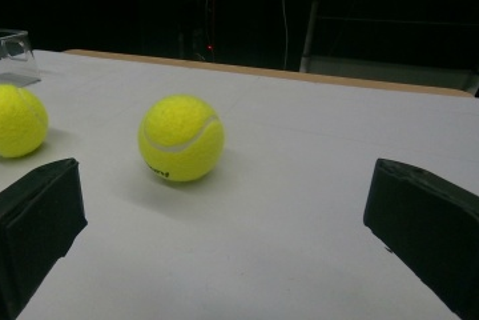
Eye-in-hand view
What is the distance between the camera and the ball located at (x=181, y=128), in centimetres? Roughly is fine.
20 cm
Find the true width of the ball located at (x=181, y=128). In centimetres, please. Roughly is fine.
6 cm
